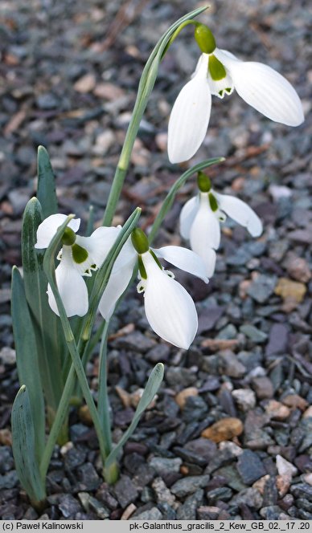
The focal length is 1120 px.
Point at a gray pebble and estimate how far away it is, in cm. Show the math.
Position in the image: (189, 485)
Edges: (171, 491), (209, 478)
Size in pixels = √((209 − 171)² + (491 − 478)²) = 40 px
Actual size ≈ 1.5 cm
Depth = focal length × actual size / size in pixels = 1120 × 1.5 / 40 = 42.0 cm
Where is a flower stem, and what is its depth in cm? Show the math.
Position in the image: (141, 107)
Edges: (103, 225), (198, 8)
Size in pixels = √((198 − 103)² + (225 − 8)²) = 237 px
Actual size ≈ 7.8 cm
Depth = focal length × actual size / size in pixels = 1120 × 7.8 / 237 = 36.9 cm
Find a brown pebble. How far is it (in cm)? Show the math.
Position in the image: (223, 429)
Edges: (202, 436), (243, 425)
Size in pixels = √((243 − 202)² + (436 − 425)²) = 42 px
Actual size ≈ 1.7 cm
Depth = focal length × actual size / size in pixels = 1120 × 1.7 / 42 = 45.3 cm
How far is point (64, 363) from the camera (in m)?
0.406
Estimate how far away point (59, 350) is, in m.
0.406
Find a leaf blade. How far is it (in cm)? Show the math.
Position in the image: (43, 311)
Edges: (28, 201), (51, 421)
Size in pixels = √((51 − 28)² + (421 − 201)²) = 221 px
Actual size ≈ 7.8 cm
Depth = focal length × actual size / size in pixels = 1120 × 7.8 / 221 = 39.5 cm
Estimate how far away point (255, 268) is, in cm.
52.7
